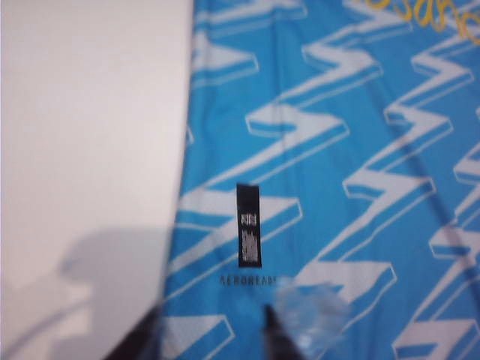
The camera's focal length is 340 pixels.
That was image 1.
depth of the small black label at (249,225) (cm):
21.6
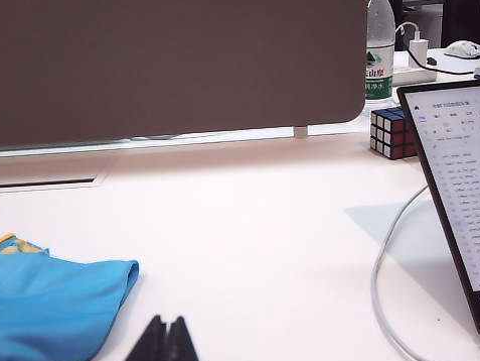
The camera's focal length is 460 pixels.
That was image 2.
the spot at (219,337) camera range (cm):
36.9
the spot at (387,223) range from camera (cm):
52.1
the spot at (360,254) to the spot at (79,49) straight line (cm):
50.1
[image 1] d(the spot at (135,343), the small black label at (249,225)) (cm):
14.0
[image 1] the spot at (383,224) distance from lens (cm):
26.2
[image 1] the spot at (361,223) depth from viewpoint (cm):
25.3
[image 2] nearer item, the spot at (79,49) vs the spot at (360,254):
spot at (360,254)
